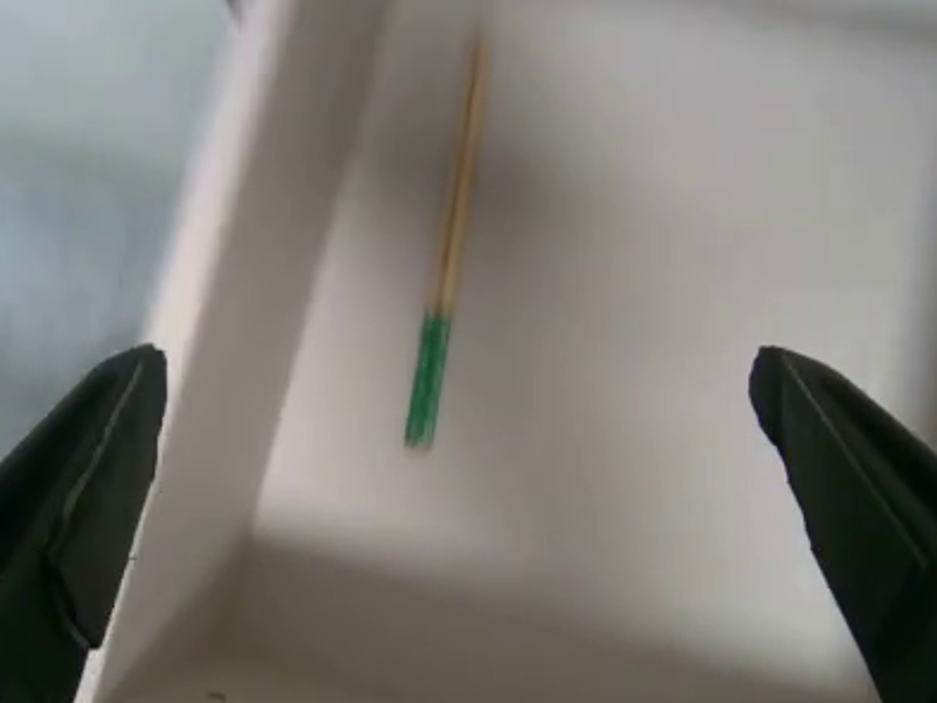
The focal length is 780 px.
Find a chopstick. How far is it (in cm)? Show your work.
Location: (454, 220)
Endpoints: (417, 449), (484, 35)
Apparent size = √((484 - 417)² + (449 - 35)²) = 419 px
Real size ≈ 23.3 cm
Distance from the camera = focal length · real size / apparent size = 780 · 23.3 / 419 = 43.4 cm
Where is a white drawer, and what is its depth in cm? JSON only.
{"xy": [275, 365], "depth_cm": 39.8}
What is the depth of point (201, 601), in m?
0.373
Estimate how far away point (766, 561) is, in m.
0.392
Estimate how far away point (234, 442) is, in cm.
36.6
